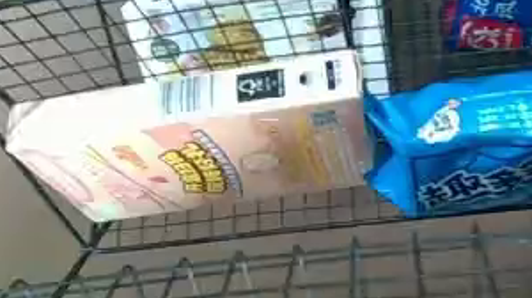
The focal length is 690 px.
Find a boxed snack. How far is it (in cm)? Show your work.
Location: (263, 130)
Opposite edges: (26, 166), (365, 115)
Size in the image = sqrt((365 - 26)^2 + (166 - 115)^2) = 343 px
Physical size: about 15.3 cm
Distance from the camera = focal length * physical size / size in the image = 690 * 15.3 / 343 = 30.8 cm
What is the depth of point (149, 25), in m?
0.42
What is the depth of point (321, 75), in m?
0.29
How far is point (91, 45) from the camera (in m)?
0.48
